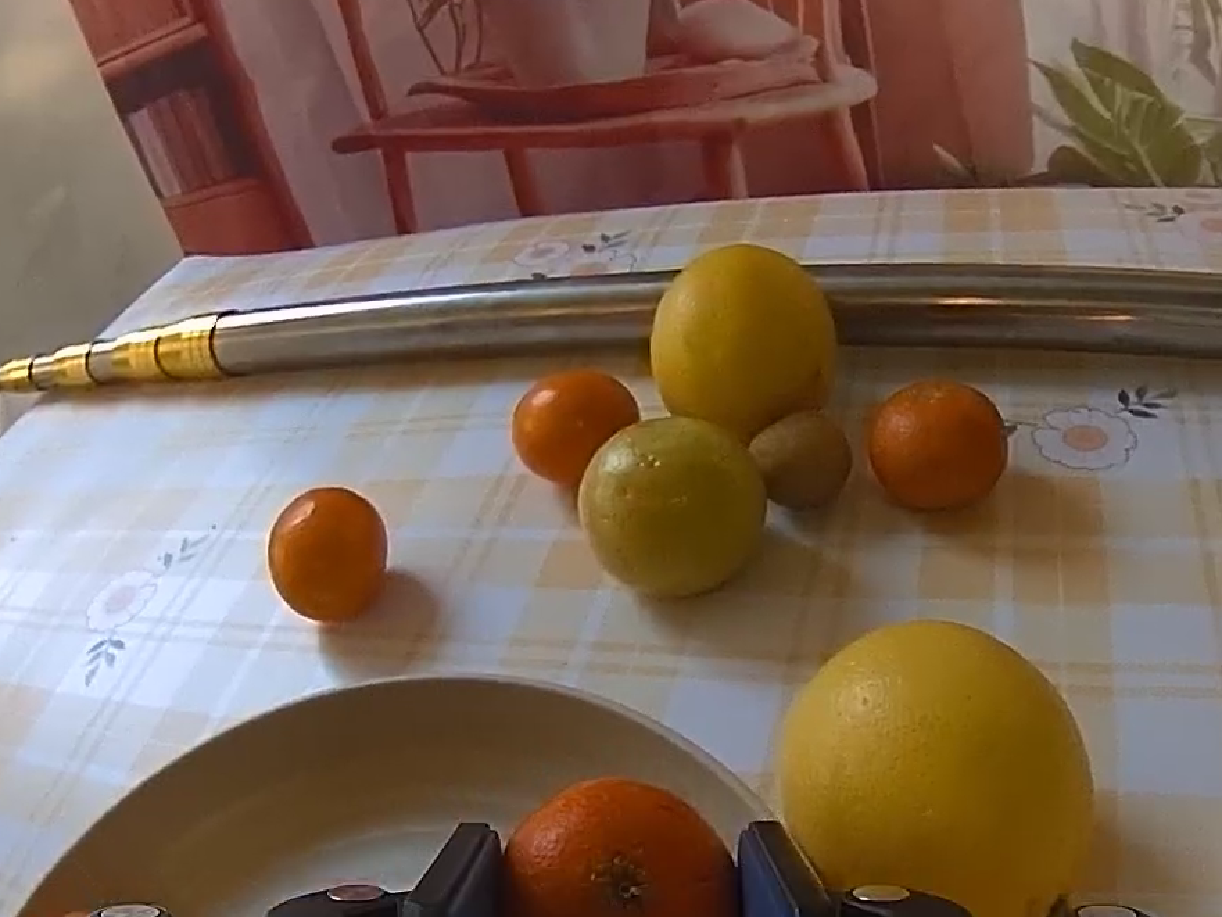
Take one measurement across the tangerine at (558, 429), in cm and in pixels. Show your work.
Actual span ≈ 3.7 cm
Edge pixels: (525, 465), (611, 375)
Span in the image = √((611 − 525)² + (465 − 375)²) = 124 px
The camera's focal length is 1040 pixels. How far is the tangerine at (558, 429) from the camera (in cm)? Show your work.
Distance = focal length × actual span ÷ span in the image = 1040 × 3.7 ÷ 124 = 31.0 cm
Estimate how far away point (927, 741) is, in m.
0.17
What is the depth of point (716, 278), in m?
0.29
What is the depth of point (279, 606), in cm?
31.5
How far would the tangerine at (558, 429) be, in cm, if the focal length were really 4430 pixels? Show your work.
Distance = focal length × actual span ÷ span in the image = 4430 × 3.7 ÷ 124 = 132.2 cm
